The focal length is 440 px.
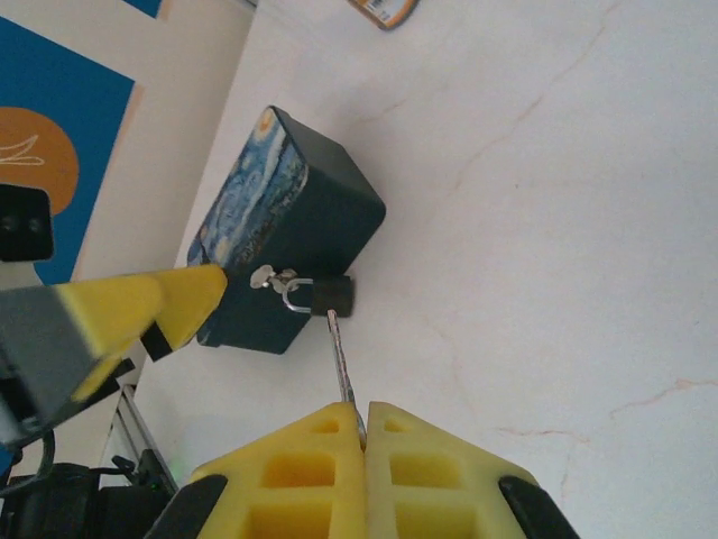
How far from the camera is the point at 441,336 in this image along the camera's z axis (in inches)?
10.34

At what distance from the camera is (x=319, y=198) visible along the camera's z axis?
29.6cm

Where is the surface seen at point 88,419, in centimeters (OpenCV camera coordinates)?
(-45.3, 25.2, 73.5)

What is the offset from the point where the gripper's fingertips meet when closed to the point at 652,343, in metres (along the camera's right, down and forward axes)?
(0.119, -0.004, 0.084)

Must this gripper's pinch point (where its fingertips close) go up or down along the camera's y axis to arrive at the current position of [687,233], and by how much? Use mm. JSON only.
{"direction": "up", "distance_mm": 49}

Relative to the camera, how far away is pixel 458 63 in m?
0.314

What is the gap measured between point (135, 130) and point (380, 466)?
777 millimetres

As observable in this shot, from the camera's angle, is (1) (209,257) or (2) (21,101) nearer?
(1) (209,257)

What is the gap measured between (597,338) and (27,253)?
29.6cm

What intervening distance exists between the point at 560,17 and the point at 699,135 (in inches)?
4.64

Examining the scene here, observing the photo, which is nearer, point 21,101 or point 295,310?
point 295,310

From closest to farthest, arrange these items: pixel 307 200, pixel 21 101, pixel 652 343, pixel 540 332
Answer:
pixel 652 343 < pixel 540 332 < pixel 307 200 < pixel 21 101

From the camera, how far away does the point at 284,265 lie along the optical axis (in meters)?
0.324

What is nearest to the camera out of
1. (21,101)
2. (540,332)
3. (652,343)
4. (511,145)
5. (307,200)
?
(652,343)

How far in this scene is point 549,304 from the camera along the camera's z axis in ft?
0.708

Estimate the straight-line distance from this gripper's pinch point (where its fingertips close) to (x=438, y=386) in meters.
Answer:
0.170

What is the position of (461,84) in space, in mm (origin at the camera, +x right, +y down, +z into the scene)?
(73, -129, 306)

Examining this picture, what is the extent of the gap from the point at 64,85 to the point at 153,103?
12.2 centimetres

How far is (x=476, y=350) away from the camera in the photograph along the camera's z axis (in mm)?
241

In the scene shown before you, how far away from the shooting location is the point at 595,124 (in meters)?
0.222

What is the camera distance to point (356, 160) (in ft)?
1.260

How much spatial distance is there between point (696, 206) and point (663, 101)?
0.178 feet

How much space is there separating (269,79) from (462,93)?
1.277 ft

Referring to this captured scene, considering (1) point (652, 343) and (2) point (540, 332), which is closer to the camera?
(1) point (652, 343)

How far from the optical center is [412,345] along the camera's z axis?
0.913 feet

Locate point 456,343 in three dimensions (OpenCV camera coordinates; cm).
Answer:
(5.7, 4.2, 25.3)

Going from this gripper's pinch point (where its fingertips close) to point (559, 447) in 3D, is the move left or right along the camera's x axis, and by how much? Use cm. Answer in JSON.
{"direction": "right", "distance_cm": 8.9}
